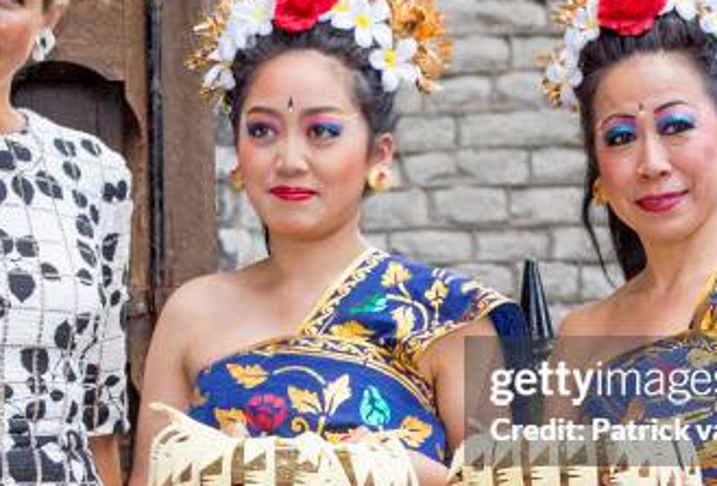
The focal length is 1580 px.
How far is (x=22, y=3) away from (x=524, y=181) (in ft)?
10.6

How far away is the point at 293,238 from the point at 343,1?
40 cm

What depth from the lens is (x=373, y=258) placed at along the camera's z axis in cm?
261

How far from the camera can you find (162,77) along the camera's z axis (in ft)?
13.0

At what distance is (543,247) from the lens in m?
5.56

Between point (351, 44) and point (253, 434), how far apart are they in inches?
25.5

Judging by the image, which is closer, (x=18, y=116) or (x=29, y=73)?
(x=18, y=116)

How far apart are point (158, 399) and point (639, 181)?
2.76ft

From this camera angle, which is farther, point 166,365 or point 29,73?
point 29,73

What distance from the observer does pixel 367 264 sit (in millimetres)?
2592

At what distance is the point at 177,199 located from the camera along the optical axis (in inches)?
161

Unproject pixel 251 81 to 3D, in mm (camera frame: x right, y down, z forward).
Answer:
(-173, -261, 2556)

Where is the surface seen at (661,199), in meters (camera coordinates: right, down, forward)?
(0.47, -0.07, 2.45)

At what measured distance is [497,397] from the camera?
2.42m

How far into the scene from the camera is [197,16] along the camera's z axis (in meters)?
4.12

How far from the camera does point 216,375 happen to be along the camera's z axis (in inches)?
97.2

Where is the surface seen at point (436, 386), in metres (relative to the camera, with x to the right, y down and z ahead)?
(0.12, 0.23, 2.51)

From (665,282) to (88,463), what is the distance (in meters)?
1.01

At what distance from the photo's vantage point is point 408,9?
265 centimetres

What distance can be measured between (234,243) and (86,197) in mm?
1913
